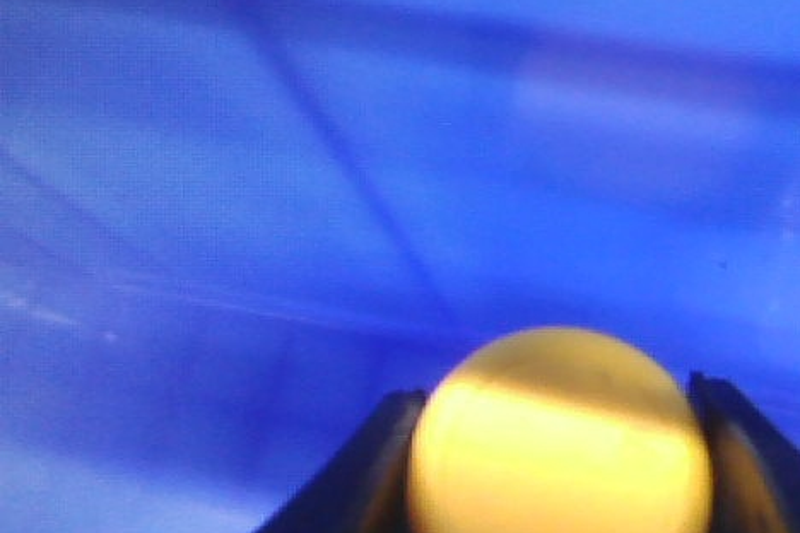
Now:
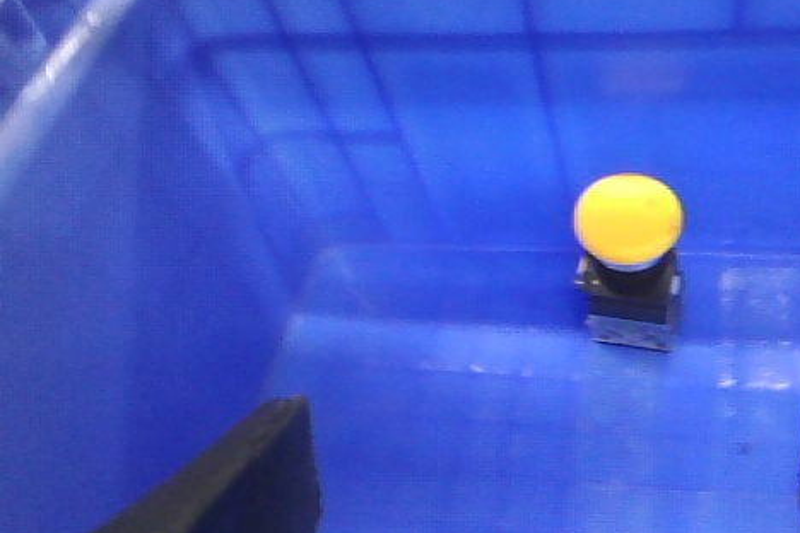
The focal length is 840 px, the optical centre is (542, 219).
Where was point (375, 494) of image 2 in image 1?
out of view
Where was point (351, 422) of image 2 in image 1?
out of view
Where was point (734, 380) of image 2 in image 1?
out of view
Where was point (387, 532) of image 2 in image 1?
out of view
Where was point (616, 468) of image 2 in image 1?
out of view
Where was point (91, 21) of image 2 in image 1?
out of view
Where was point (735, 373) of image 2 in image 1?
out of view
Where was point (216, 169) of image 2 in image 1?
out of view
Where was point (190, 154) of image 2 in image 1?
out of view
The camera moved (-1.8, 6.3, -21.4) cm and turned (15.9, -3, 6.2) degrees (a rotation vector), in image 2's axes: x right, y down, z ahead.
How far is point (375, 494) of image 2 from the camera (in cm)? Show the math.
Match in image 1: out of view, so can't triangulate
Estimated depth ≈ 33.5 cm
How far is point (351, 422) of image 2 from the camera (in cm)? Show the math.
Match in image 1: out of view, so can't triangulate
Estimated depth ≈ 35.5 cm
